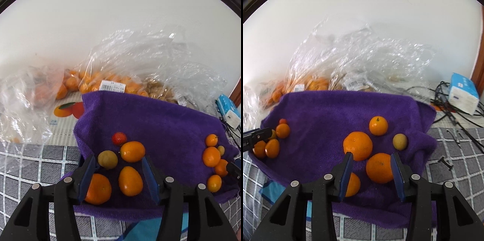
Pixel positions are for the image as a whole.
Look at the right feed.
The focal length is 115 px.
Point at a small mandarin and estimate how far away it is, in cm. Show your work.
Pixel: (378, 125)
Opposite edges: (368, 126), (388, 126)
Span in pixels = 388 − 368 = 20 px
Actual span ≈ 3.1 cm
Distance from the camera = focal length × actual span / span in pixels = 115 × 3.1 / 20 = 17.8 cm
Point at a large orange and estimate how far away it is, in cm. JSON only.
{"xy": [380, 167], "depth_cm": 13.1}
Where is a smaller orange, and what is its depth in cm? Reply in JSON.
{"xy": [353, 184], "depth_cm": 12.2}
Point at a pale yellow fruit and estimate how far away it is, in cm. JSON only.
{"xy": [399, 141], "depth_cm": 16.5}
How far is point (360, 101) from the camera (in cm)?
22.8
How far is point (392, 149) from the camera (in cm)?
17.6
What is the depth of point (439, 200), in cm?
5.9
